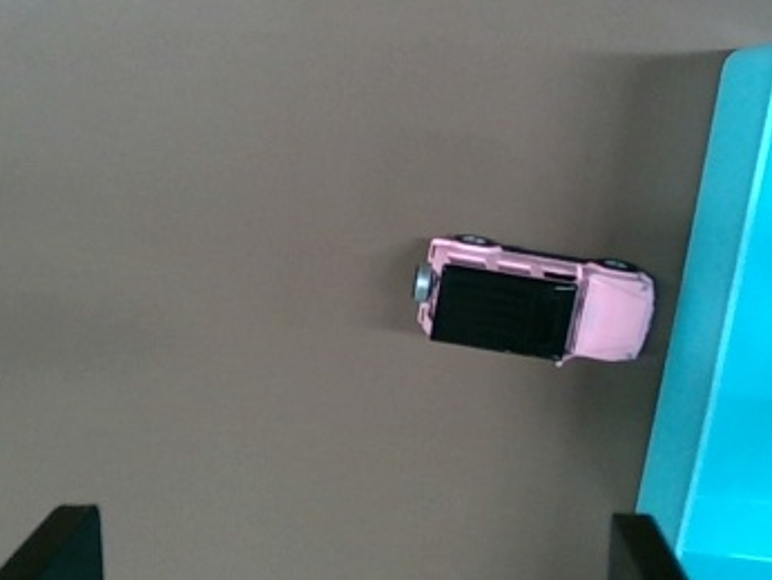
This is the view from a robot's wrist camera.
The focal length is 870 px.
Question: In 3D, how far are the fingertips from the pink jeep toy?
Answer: approx. 287 mm

